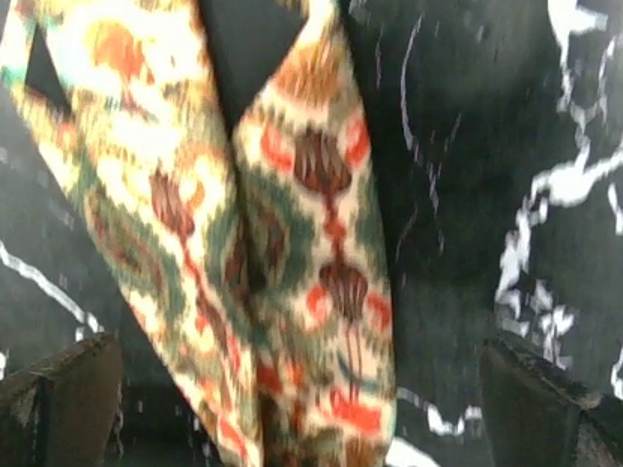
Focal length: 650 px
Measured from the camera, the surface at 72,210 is 17.0 cm away.
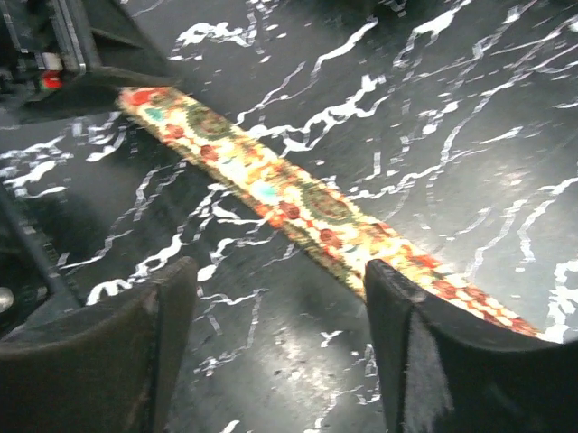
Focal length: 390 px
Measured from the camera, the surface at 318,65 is 30.4 cm away.
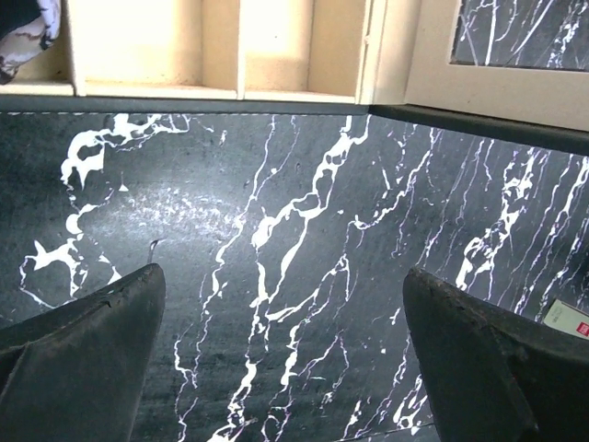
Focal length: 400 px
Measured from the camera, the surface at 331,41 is 19.6 cm away.
